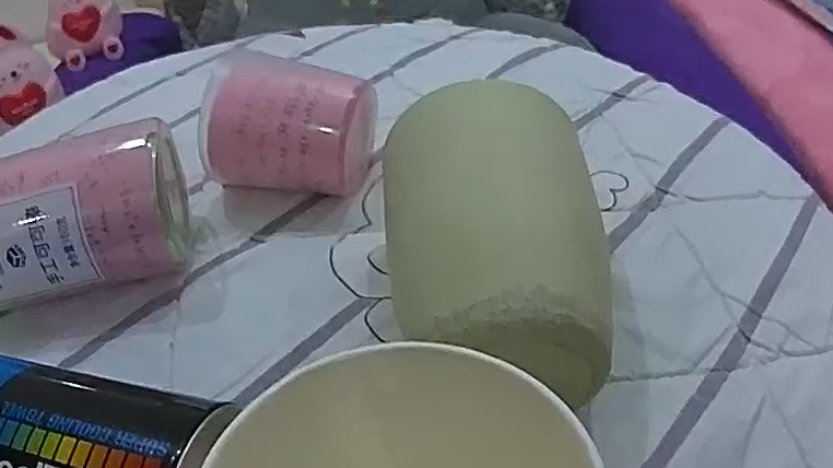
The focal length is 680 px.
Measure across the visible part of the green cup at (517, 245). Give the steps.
Physical size ≈ 7.0 cm
Opposite edges: (386, 253), (607, 240)
Size in the image = √((607 − 386)² + (253 − 240)²) = 221 px
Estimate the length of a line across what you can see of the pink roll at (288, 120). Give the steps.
Physical size ≈ 6.1 cm
Opposite edges: (281, 192), (295, 60)
Size in the image = √((295 − 281)² + (192 − 60)²) = 133 px
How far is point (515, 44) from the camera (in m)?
0.40
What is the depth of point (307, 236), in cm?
29.4
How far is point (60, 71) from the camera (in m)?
0.82
